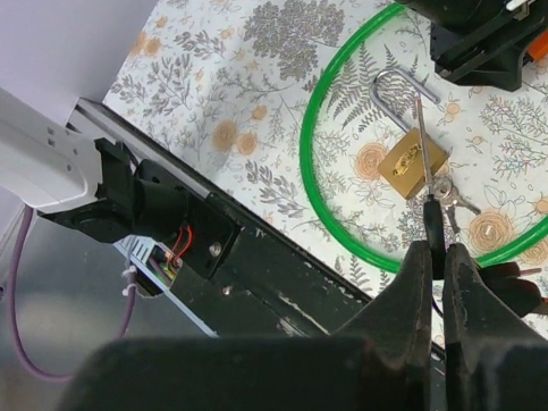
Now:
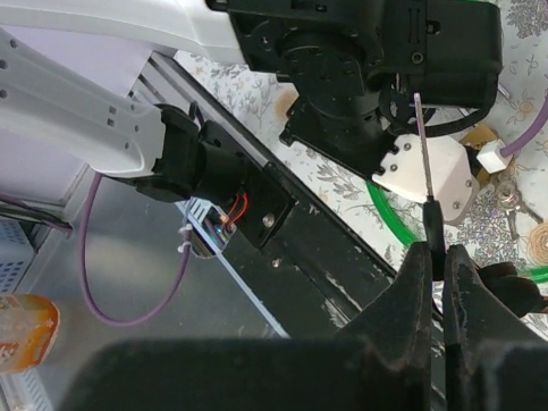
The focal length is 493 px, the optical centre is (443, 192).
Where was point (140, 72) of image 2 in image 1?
[68, 117]
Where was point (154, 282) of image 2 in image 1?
[99, 331]
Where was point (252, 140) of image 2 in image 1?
[191, 173]
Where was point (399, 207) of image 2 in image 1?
[344, 218]
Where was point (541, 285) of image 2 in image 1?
hidden
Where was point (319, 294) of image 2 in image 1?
[273, 315]
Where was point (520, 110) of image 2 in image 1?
[448, 112]
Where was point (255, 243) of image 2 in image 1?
[204, 274]
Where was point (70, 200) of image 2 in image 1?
out of view
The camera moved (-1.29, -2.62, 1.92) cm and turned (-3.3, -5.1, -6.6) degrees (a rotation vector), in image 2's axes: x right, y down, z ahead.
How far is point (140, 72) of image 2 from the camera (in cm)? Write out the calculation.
Same point in image 1: (68, 117)
Lens distortion: too large to triangulate
Estimated depth: about 74.5 cm
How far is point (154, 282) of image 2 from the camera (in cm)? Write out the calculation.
Same point in image 1: (99, 331)
Lens distortion: too large to triangulate
Estimated depth: about 62.3 cm
